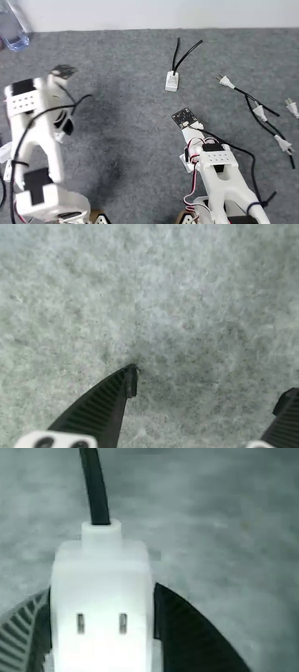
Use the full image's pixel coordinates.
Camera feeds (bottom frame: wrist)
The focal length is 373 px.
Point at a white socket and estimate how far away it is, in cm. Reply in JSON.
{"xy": [99, 576], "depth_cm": 11.0}
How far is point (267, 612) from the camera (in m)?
0.21
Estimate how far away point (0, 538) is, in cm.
19.0
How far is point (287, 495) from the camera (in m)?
0.18
